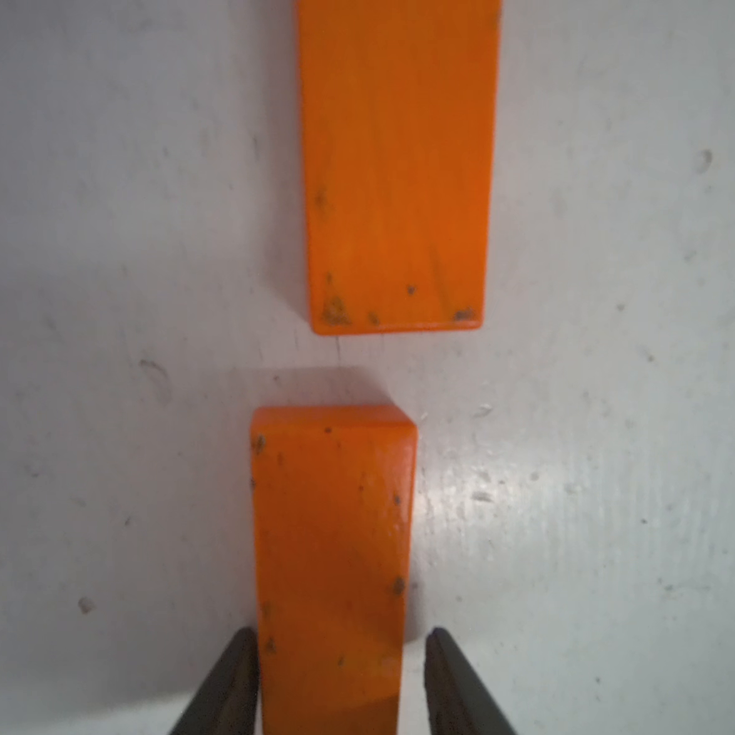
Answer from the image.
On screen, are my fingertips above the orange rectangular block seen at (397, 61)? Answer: No
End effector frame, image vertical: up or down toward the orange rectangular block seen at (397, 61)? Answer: Up
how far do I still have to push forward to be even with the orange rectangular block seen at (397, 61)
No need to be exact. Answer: 1 cm
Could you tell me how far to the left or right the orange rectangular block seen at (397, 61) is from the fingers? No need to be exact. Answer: Right by 1 cm
